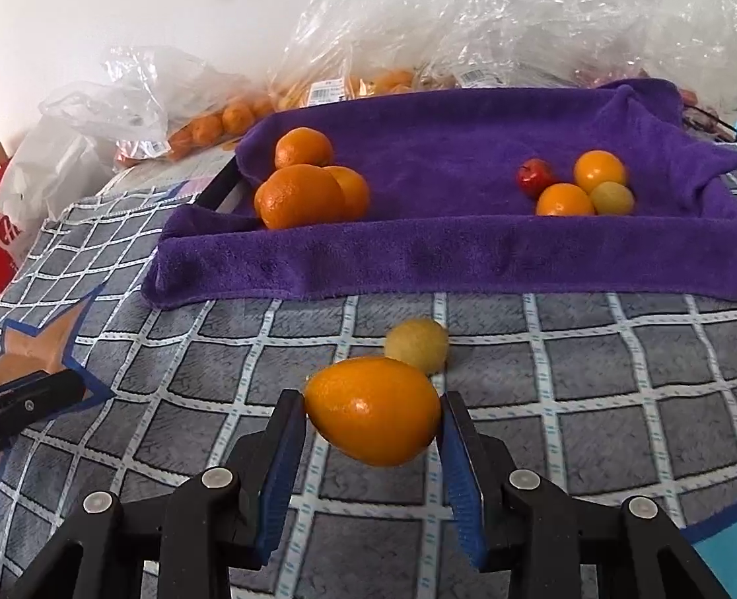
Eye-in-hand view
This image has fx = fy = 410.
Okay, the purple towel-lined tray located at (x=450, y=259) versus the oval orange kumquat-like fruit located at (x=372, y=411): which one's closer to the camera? The oval orange kumquat-like fruit
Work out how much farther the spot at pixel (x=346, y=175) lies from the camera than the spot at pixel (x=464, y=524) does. 151 mm
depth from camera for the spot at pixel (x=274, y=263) 199 mm
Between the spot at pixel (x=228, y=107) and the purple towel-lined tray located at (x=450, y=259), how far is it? 389 mm
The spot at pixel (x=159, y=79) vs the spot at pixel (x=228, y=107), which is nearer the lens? The spot at pixel (x=159, y=79)
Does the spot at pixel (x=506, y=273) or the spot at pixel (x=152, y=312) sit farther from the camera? The spot at pixel (x=152, y=312)
